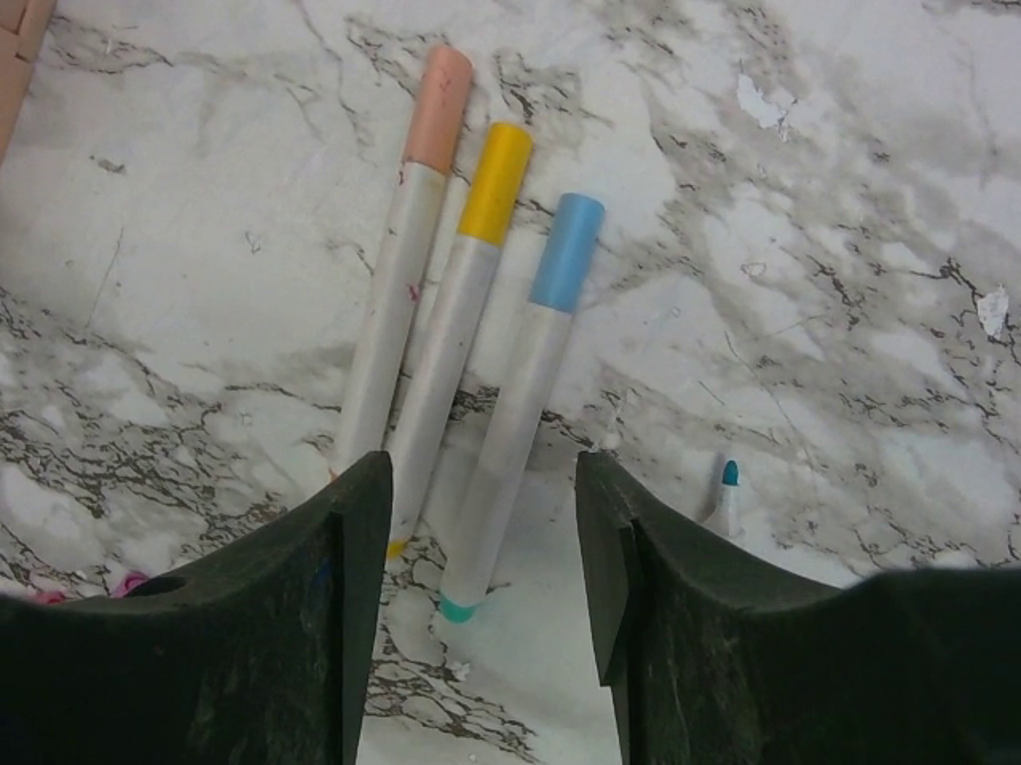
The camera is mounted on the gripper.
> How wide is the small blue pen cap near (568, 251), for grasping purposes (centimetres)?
1.2
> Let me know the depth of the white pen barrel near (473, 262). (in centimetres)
16.5
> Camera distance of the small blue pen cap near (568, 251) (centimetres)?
16.4
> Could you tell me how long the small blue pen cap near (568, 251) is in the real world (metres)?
0.030
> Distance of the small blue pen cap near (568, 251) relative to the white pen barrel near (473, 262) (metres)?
0.025
